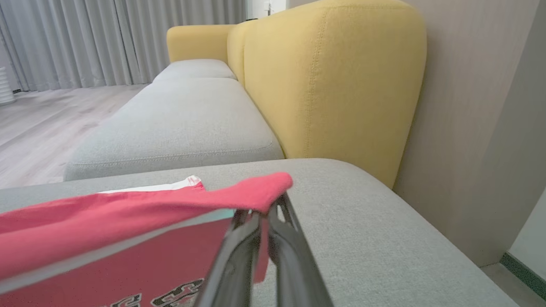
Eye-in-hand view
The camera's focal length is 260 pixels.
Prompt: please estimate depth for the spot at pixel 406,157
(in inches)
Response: 28.6 inches.

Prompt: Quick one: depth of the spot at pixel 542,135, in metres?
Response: 0.537 metres.

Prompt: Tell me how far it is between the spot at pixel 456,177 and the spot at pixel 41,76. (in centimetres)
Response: 422.3 centimetres.

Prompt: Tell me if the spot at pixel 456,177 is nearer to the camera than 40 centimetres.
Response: No.

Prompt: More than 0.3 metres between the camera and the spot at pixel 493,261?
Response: Yes.

